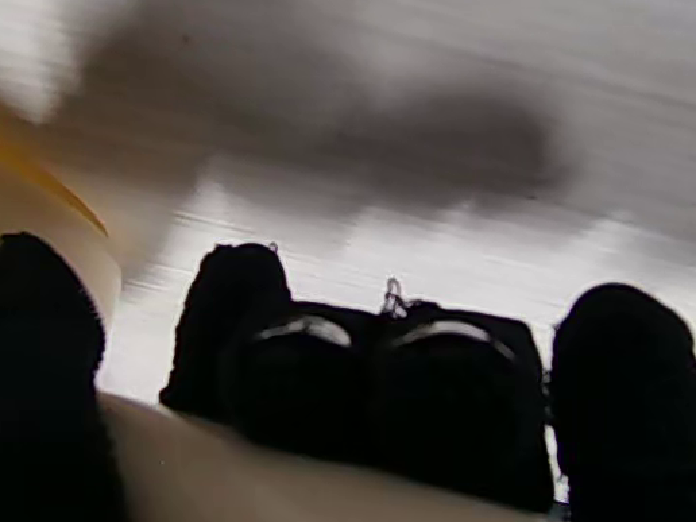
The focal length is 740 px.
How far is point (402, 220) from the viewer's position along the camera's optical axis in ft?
0.439

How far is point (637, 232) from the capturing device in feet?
0.383

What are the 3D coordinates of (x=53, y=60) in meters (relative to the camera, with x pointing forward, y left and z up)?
(0.106, 0.042, 0.029)

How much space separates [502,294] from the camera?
0.520 feet

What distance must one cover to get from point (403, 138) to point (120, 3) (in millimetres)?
41

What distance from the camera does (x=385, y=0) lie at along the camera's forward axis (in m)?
0.078

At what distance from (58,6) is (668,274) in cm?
10.6

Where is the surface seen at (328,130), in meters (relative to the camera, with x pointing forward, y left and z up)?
(0.108, 0.003, 0.019)

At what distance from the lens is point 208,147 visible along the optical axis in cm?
12.2

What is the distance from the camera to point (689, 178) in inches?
3.83

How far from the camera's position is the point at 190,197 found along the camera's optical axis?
0.145 m

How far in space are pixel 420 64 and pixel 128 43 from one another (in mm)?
39

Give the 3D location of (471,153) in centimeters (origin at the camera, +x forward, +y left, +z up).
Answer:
(10.4, -1.8, 1.5)

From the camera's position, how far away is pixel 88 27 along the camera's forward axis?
0.096m

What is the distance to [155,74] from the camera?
10.3 centimetres
